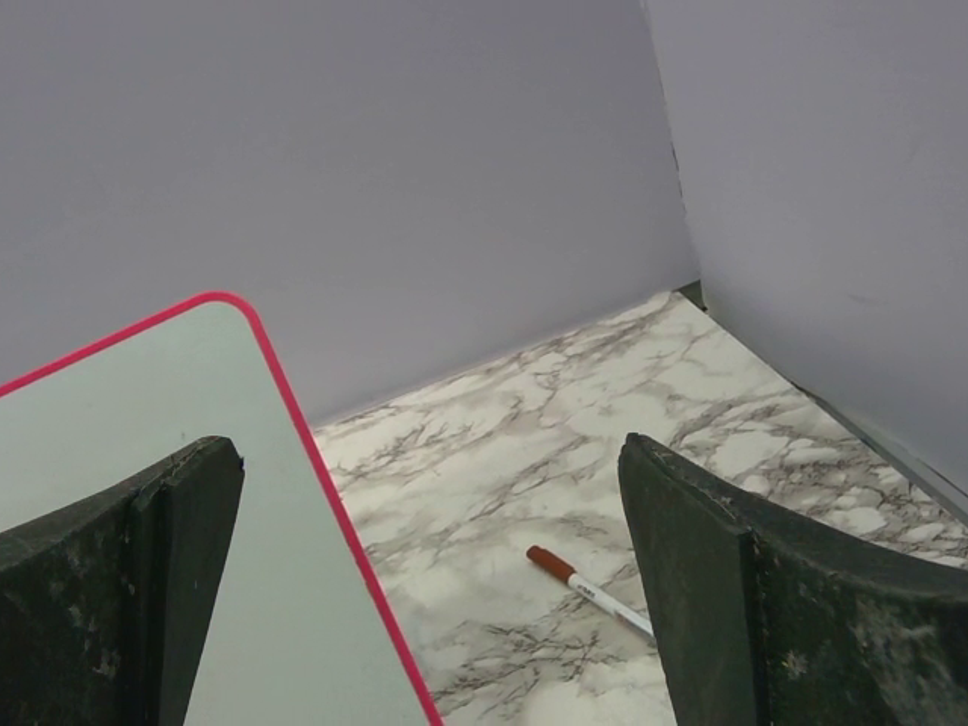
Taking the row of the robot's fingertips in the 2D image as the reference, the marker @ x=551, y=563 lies below it.
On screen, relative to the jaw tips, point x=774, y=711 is lower.
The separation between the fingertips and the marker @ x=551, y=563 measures 13.4 in.
